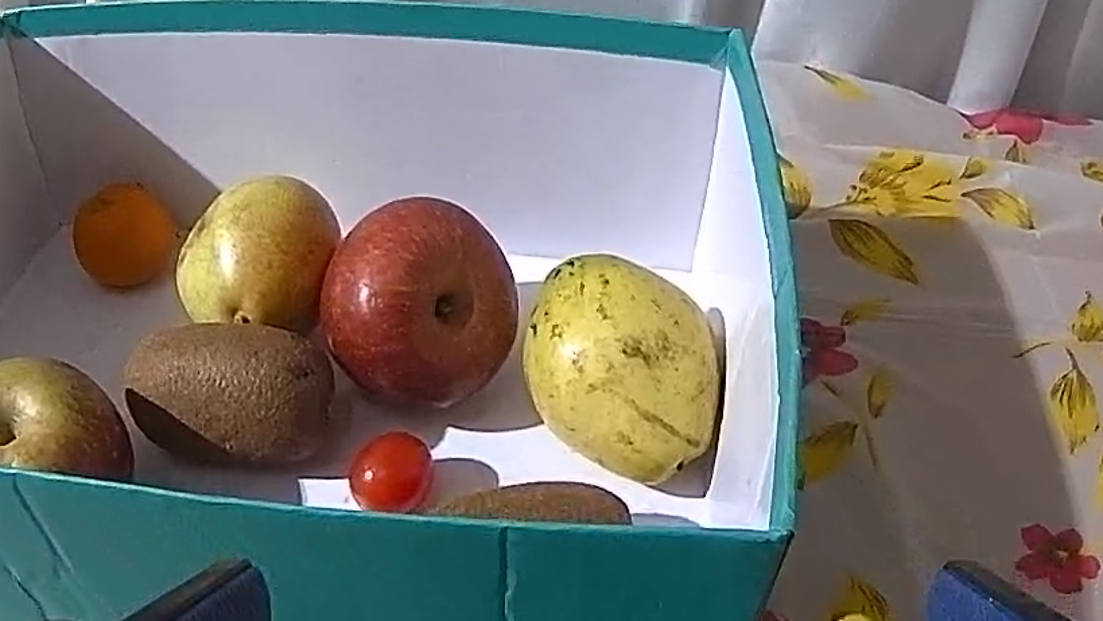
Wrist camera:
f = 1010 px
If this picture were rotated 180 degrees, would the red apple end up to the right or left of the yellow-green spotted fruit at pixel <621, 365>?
right
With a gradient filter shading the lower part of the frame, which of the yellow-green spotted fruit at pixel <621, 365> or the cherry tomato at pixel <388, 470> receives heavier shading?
the cherry tomato
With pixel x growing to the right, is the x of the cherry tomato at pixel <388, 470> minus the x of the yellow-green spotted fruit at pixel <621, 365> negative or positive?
negative
